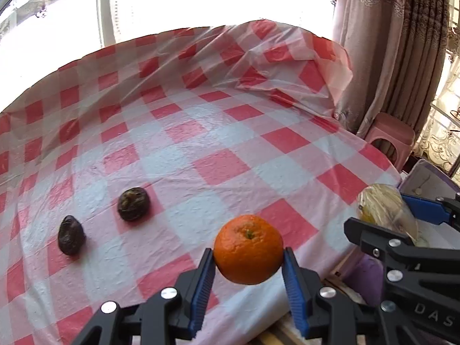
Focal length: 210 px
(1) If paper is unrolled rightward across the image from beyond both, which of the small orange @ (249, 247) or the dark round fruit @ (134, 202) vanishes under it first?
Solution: The dark round fruit
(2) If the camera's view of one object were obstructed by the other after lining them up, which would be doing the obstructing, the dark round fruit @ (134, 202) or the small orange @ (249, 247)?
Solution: The small orange
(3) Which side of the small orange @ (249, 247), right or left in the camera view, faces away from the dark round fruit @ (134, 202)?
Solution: Right
